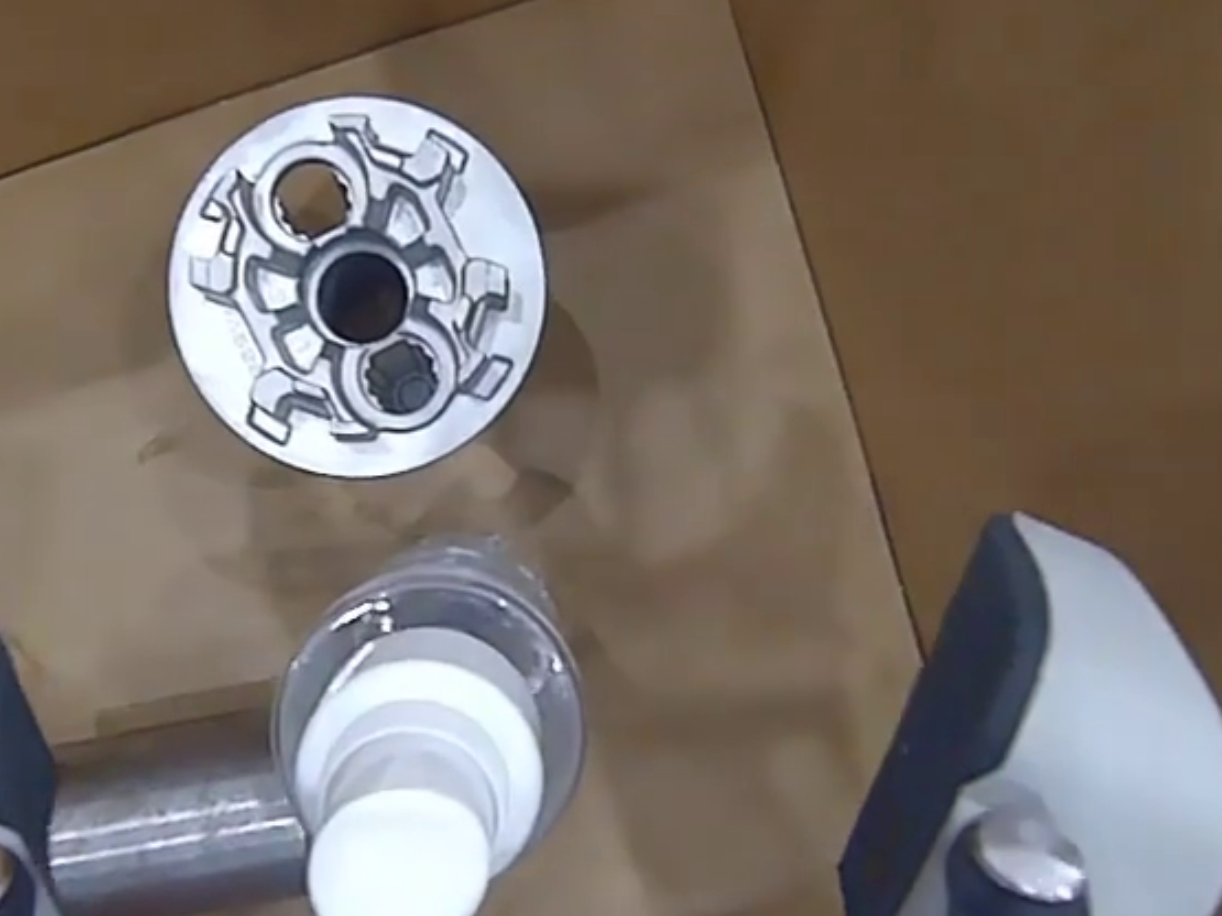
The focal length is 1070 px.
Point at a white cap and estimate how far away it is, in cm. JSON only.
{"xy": [417, 762], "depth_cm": 9.3}
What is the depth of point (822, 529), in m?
0.218
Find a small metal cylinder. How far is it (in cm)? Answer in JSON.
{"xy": [181, 820], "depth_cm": 18.7}
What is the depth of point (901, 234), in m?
0.168
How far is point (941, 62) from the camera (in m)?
0.139
